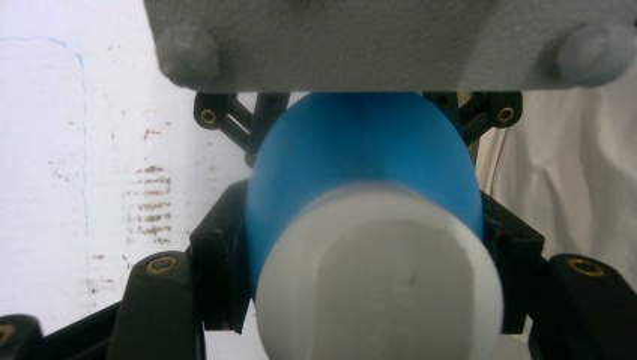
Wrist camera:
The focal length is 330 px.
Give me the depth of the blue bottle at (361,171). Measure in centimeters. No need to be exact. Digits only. 7
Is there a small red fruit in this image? No.
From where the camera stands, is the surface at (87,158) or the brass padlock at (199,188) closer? Not in view.
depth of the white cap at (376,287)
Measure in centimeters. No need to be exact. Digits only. 6
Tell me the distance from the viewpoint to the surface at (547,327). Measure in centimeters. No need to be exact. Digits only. 7
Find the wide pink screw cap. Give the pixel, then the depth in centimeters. No wide pink screw cap in view.
